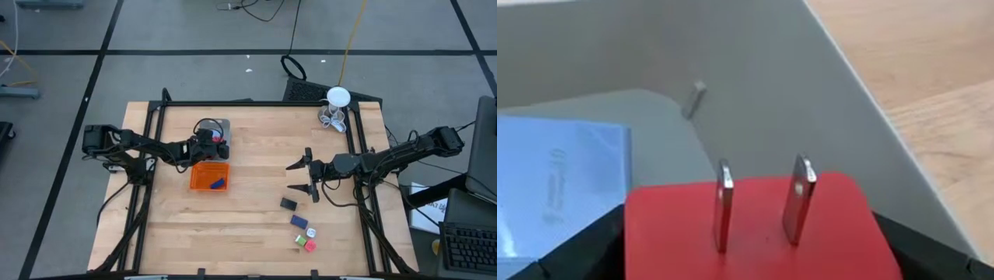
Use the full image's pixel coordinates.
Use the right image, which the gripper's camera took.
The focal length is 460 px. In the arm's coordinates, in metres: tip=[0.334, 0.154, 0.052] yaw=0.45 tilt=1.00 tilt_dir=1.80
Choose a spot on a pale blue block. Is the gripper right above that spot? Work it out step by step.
Pale blue block: pixel (544, 198)
Where the gripper would land: (732, 218)
Error right in the picture: about -0.045 m
Error up in the picture: about 0.014 m
Picture right, in the arm's axes = (cos(yaw), sin(yaw)) = (cos(0.45), sin(0.45)) = (0.900, 0.435)
Picture up, in the arm's axes = (-sin(yaw), cos(yaw)) = (-0.435, 0.900)
Move = error right * picture right + error up * picture up = -0.045 * (0.900, 0.435) + 0.014 * (-0.435, 0.900) = (-0.047, -0.007) m
New position = tip + move = (0.334, 0.154) + (-0.047, -0.007) = (0.287, 0.147) m
Distance to move = sqrt((-0.047)^2 + (-0.007)^2) = 0.048 m
Lined up (within 0.02 m)? 0.048 >= 0.02, so no
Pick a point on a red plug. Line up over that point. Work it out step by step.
Red plug: pixel (758, 268)
Where the gripper would land: (732, 218)
Error right in the picture: about -0.008 m (measured in the arm's xy plane; from this camera angle, the point appears right of the landing spot)
Error up in the picture: about -0.022 m
Picture right, in the arm's axes = (cos(yaw), sin(yaw)) = (cos(0.45), sin(0.45)) = (0.900, 0.435)
Picture up, in the arm's axes = (-sin(yaw), cos(yaw)) = (-0.435, 0.900)
Move = error right * picture right + error up * picture up = -0.008 * (0.900, 0.435) + (-0.022) * (-0.435, 0.900) = (0.002, -0.023) m
New position = tip + move = (0.334, 0.154) + (0.002, -0.023) = (0.336, 0.131) m
Distance to move = sqrt(0.002^2 + (-0.023)^2) = 0.023 m
Lined up already (within 0.02 m)? 0.023 >= 0.02, so no
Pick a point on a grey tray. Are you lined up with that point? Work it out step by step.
Grey tray: pixel (801, 49)
Where the gripper would land: (732, 218)
Error right in the picture: about 0.019 m
Error up in the picture: about 0.052 m
Picture right, in the arm's axes = (cos(yaw), sin(yaw)) = (cos(0.45), sin(0.45)) = (0.900, 0.435)
Picture up, in the arm's axes = (-sin(yaw), cos(yaw)) = (-0.435, 0.900)
Move = error right * picture right + error up * picture up = 0.019 * (0.900, 0.435) + 0.052 * (-0.435, 0.900) = (-0.006, 0.055) m
New position = tip + move = (0.334, 0.154) + (-0.006, 0.055) = (0.328, 0.209) m
Distance to move = sqrt((-0.006)^2 + 0.055^2) = 0.055 m
Lined up (within 0.02 m)? 0.055 >= 0.02, so no
